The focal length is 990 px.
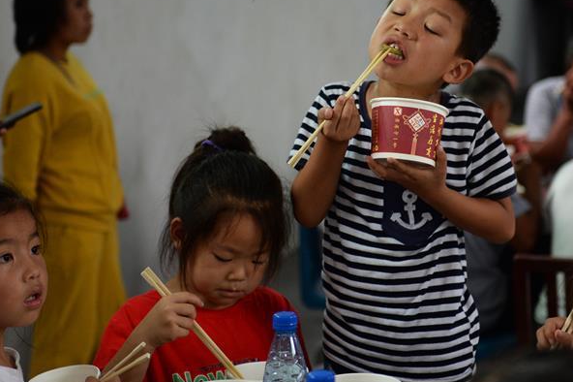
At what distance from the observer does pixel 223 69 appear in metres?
4.80

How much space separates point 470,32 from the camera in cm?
191

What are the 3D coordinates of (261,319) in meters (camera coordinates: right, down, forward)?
(-0.05, 0.26, 1.99)

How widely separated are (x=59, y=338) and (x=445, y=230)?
1947mm

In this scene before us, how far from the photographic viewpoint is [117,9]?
4.03 m

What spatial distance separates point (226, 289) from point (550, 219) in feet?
6.61

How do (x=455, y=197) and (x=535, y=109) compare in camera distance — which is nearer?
(x=455, y=197)

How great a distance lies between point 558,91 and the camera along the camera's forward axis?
4792 millimetres

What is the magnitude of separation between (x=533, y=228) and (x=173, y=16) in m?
1.89

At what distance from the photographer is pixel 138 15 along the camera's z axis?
13.6 ft

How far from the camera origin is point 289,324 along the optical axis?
5.34 ft

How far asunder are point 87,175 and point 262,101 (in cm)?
185

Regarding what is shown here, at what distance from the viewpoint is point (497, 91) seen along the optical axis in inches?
138

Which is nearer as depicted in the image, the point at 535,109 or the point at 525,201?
the point at 525,201

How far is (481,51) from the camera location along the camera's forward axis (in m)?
1.97

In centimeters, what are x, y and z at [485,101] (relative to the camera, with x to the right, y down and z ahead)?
(70, -32, 347)

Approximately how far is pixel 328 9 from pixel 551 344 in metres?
4.29

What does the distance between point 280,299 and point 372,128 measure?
1.47 feet

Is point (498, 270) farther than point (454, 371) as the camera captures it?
Yes

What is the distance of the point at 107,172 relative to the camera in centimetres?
361

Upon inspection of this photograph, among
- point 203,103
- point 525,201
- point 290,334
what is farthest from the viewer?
point 203,103

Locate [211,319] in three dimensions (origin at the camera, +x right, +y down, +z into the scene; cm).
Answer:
(-15, 25, 193)

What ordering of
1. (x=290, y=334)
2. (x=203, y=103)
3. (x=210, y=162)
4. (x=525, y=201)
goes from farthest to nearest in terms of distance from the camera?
(x=203, y=103)
(x=525, y=201)
(x=210, y=162)
(x=290, y=334)
